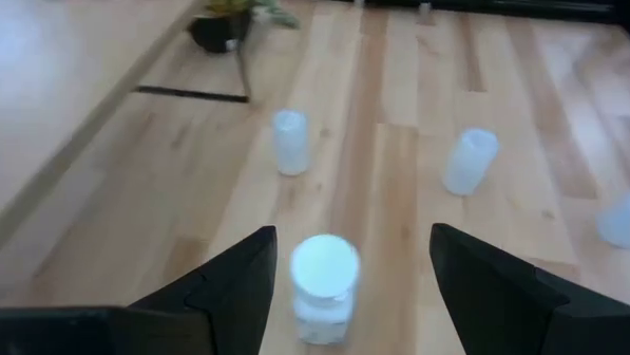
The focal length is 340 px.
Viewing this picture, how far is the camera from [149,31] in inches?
9.35

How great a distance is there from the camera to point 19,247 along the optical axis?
0.980 feet

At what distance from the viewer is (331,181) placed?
0.34 m

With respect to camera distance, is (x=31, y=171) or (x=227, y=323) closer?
(x=227, y=323)

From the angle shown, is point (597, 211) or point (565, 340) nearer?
point (565, 340)

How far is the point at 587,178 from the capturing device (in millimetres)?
344

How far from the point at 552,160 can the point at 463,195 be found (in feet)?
0.39

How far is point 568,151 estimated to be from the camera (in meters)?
0.37

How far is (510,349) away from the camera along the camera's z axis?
67 millimetres

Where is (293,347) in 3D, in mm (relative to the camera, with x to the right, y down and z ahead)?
(-15, 123, 247)

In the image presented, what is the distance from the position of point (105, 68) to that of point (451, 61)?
42.7 centimetres

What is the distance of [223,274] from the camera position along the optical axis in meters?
0.07

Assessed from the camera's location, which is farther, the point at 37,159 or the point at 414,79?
the point at 414,79

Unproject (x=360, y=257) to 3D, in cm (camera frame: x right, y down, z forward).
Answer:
(3.9, 6.8, 29.2)

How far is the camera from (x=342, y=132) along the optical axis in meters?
0.39

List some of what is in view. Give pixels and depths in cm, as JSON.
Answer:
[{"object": "chunky white bottle", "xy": [324, 286], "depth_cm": 18.8}]

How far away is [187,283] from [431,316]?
0.24 metres

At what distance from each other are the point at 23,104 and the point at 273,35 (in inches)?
15.24
